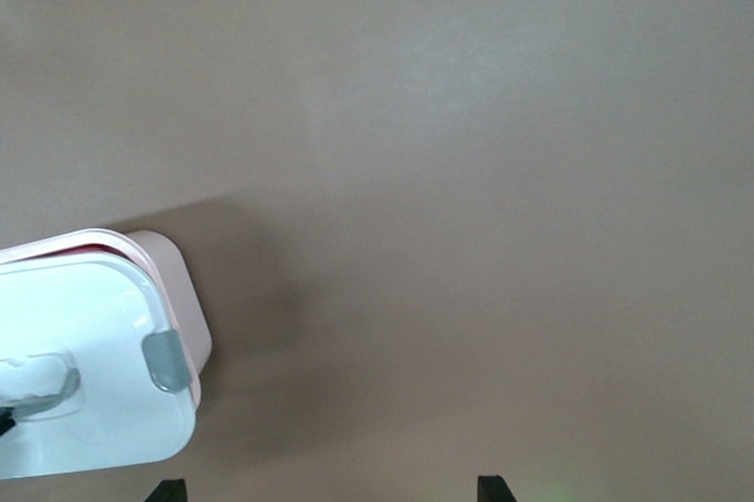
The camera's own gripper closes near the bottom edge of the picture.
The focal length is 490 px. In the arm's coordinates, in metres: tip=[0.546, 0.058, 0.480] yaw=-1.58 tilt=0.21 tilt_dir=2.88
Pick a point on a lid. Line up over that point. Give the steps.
Lid: at (85, 312)
Going straight down, the gripper lands at: (374, 235)
Error right in the image ≈ -0.278 m
Error up in the image ≈ -0.045 m
Image right, in the arm's axes = (cos(yaw), sin(yaw)) = (cos(-1.58), sin(-1.58)) = (-0.009, -1.000)
Image up, in the arm's axes = (-sin(yaw), cos(yaw)) = (1.000, -0.009)
Move = error right · image right + error up · image up = -0.278 · (-0.009, -1.000) + (-0.045) · (1.000, -0.009) = (-0.042, 0.278) m
Goal = tip + move = (0.546, 0.058) + (-0.042, 0.278) = (0.504, 0.336) m
Length of the move = √((-0.042)² + 0.278²) = 0.281 m
Lined up before moving (within 0.02 m)? 0.281 ≥ 0.02, so no
